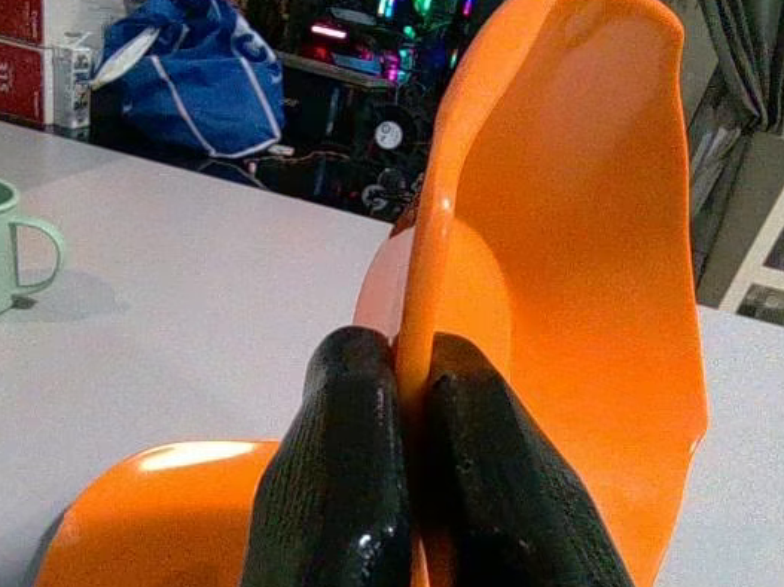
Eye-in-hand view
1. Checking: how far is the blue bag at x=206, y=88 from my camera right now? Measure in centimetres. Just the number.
86.1
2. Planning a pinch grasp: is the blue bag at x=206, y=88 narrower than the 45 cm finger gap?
Yes
